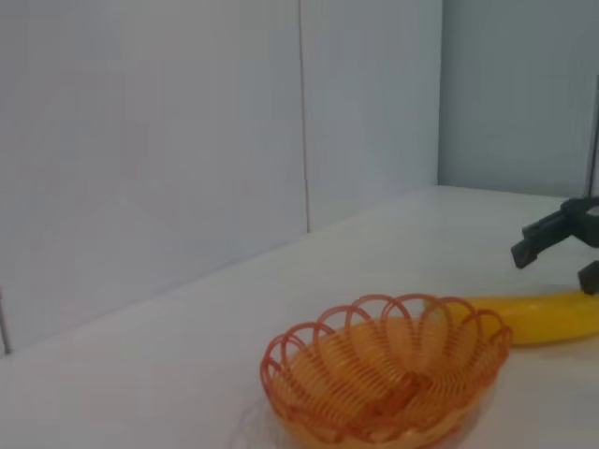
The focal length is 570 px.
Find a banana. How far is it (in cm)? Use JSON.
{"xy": [537, 318], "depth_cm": 44.2}
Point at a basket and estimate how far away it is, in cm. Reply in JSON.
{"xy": [389, 374], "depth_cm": 38.8}
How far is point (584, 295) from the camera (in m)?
0.466
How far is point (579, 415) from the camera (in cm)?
35.9
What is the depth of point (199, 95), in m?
0.573
